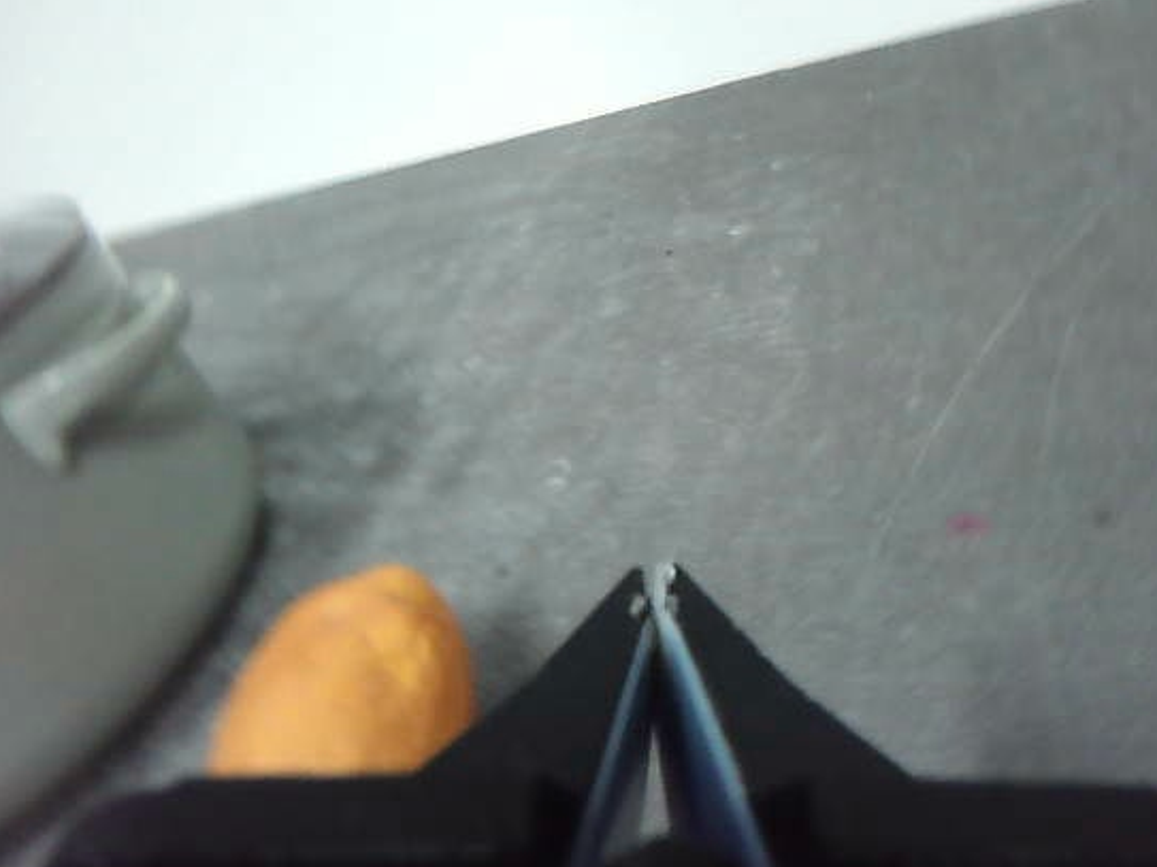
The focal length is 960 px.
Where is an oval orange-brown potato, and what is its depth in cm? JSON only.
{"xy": [356, 684], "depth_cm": 22.1}
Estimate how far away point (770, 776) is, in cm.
7.9
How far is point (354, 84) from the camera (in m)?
0.791
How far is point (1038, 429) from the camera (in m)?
0.316
